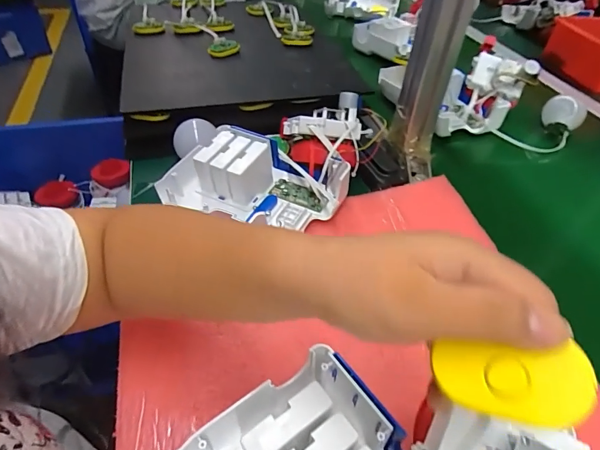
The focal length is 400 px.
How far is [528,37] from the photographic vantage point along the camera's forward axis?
39.60 inches

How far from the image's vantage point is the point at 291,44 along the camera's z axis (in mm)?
709

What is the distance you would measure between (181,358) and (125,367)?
0.146 ft

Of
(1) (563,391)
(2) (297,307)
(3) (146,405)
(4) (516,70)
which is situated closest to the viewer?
(1) (563,391)

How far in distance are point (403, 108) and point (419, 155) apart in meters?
0.070

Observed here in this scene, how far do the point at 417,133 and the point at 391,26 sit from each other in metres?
0.432

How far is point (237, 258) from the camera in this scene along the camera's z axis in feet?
0.686

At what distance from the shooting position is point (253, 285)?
21.0 centimetres

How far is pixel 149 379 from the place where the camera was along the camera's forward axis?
0.317 meters

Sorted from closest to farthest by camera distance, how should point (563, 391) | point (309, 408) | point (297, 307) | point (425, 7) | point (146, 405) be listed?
1. point (563, 391)
2. point (297, 307)
3. point (309, 408)
4. point (146, 405)
5. point (425, 7)

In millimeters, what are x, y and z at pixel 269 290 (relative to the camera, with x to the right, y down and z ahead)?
(-16, 34, 205)

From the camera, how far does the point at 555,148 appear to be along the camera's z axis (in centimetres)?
61.3

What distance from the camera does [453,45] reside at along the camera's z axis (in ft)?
1.494

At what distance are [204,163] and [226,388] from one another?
0.239m

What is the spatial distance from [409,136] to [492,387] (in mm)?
411

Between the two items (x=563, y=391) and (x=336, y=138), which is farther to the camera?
(x=336, y=138)

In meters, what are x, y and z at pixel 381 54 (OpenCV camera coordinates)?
(0.168, -0.354, 0.818)

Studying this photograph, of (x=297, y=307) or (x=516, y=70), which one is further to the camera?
(x=516, y=70)

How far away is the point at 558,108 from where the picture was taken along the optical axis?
2.030 ft

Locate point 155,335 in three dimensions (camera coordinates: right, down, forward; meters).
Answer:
(-0.127, 0.097, 0.348)

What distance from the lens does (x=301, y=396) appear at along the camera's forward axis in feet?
0.822

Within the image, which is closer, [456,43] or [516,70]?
[456,43]

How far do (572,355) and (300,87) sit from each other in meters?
0.518
